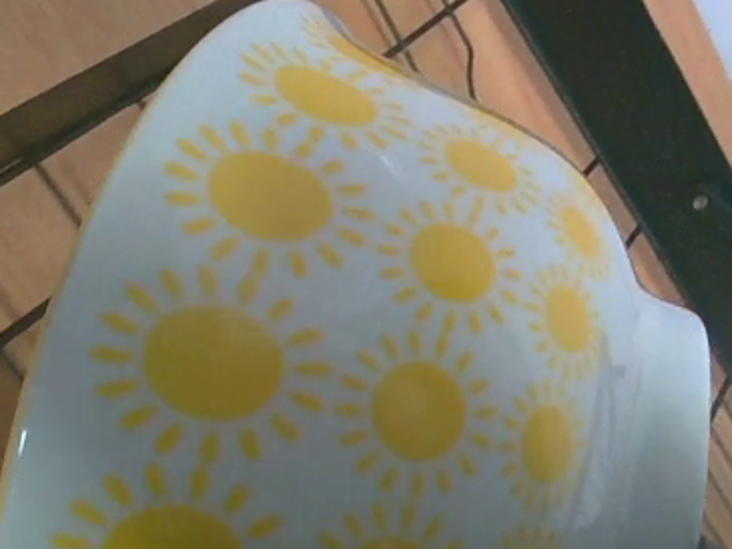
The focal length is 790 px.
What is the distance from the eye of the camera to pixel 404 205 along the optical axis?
3.01 inches

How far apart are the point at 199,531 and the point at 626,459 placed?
4.7 cm

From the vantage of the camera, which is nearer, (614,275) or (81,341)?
(81,341)

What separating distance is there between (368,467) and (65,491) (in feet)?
0.08

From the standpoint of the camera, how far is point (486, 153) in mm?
87

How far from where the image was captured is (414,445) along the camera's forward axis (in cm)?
6.8

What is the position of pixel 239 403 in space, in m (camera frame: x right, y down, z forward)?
(-0.010, 0.011, 0.064)

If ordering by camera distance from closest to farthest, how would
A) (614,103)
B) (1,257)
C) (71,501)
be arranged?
(71,501), (1,257), (614,103)

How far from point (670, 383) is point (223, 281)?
0.177ft

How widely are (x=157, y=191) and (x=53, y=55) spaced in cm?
19.2

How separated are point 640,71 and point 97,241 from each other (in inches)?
11.45

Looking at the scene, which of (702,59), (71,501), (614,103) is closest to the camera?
(71,501)

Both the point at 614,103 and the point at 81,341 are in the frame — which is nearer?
the point at 81,341

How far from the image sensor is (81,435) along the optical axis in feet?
0.20

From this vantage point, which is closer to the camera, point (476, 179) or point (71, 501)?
point (71, 501)

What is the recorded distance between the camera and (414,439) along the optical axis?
68mm

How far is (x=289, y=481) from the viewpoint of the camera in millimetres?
64

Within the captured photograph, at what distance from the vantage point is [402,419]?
6.8 cm

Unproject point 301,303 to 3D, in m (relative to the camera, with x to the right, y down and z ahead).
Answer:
(-0.006, 0.003, 0.068)

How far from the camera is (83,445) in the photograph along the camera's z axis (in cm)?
6.1

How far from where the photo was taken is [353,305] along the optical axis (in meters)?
0.07

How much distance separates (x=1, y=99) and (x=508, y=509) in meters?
0.20

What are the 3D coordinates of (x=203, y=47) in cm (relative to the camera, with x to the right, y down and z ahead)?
(-1.6, -2.3, 7.9)
